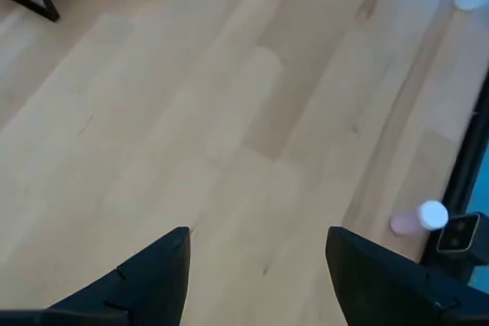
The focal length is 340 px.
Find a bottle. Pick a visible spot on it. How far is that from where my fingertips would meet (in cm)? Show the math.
Where the fingertips would meet: pixel (257, 245), depth ~ 11.0 cm
Bottle: pixel (429, 216), depth ~ 31.3 cm
Forward = object depth - fingertip depth = 31.3 - 11.0 = 20.3 cm
Right of the fingertips ~ 18.0 cm
Down from the fingertips ~ 0.9 cm
Distance = sqrt(forward**2 + right**2 + down**2) = sqrt(20.3**2 + 18.0**2 + 0.9**2) = 27.1 cm
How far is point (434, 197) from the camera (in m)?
0.387
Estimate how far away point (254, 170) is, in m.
0.378
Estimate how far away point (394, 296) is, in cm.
6.8
